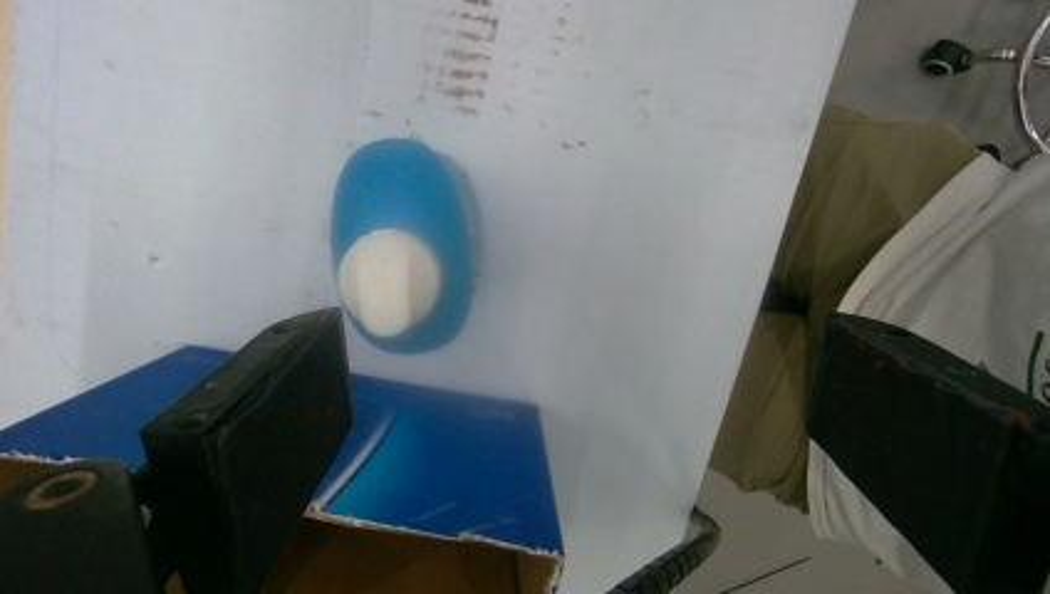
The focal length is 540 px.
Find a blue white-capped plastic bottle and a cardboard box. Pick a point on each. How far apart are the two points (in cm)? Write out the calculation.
Blue white-capped plastic bottle: pixel (402, 238), depth ≈ 17.6 cm
Cardboard box: pixel (432, 520), depth ≈ 23.4 cm
Difference across the image ≈ 11.7 cm
Depth difference = 23.4 - 17.6 = 5.8 cm
Distance = sqrt(difference across the image^2 + depth difference^2) = sqrt(11.7^2 + 5.8^2) = 13.1 cm
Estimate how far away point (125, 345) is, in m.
0.367
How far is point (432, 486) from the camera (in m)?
0.260
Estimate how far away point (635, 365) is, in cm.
39.6
